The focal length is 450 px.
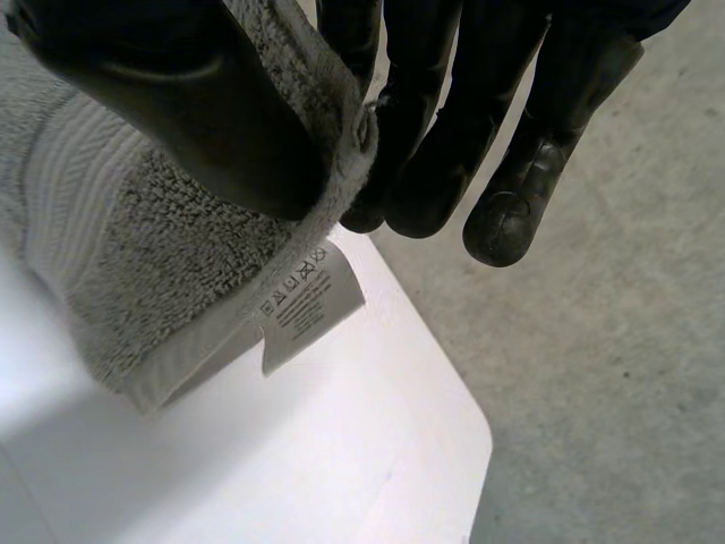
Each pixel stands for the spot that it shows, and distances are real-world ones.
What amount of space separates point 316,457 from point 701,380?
1.702ft

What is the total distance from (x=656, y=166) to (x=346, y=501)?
524 mm

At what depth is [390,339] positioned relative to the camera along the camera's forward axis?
601 mm

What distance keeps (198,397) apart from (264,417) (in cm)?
5.9

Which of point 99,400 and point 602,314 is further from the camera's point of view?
point 602,314

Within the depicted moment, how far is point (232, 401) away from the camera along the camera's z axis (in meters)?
0.34

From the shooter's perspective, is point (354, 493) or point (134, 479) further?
point (354, 493)

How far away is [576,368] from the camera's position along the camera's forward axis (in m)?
0.63

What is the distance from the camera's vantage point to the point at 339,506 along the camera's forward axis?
0.37 meters

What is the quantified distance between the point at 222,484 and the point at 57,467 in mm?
104

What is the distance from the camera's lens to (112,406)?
0.28m

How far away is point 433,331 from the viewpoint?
0.71 metres

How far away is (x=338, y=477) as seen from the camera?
1.274 feet

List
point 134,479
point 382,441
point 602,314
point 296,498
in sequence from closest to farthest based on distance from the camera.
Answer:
1. point 134,479
2. point 296,498
3. point 382,441
4. point 602,314

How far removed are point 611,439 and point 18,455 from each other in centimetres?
69.0

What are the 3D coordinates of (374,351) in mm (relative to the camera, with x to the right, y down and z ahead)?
(20, 103, 552)

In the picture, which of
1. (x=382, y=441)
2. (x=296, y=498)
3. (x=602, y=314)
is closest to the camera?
(x=296, y=498)

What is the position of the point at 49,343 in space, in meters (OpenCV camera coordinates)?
(-0.191, 0.047, 0.273)

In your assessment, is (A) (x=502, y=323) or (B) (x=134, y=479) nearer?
(B) (x=134, y=479)

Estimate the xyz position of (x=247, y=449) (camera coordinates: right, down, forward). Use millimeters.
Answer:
(-83, 136, 333)

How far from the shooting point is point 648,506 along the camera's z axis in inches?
24.96

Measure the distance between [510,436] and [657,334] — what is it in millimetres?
261

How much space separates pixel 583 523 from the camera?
0.68m
